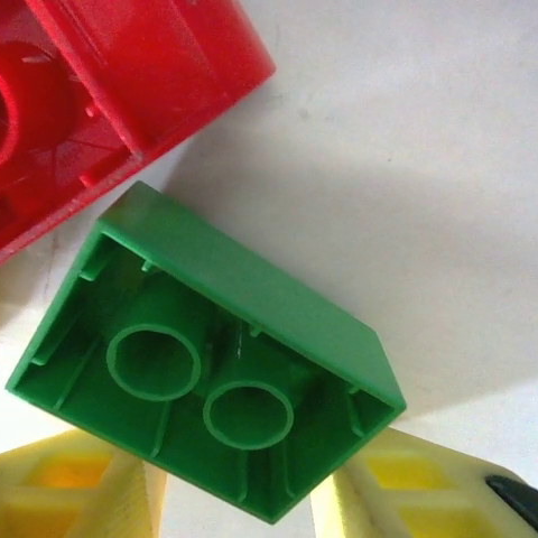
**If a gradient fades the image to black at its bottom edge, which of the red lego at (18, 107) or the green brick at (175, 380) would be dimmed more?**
the green brick

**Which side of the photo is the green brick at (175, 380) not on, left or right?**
right

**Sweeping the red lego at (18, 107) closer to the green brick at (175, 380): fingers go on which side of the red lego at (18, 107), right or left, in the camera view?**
left

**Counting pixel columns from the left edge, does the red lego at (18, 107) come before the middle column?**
yes

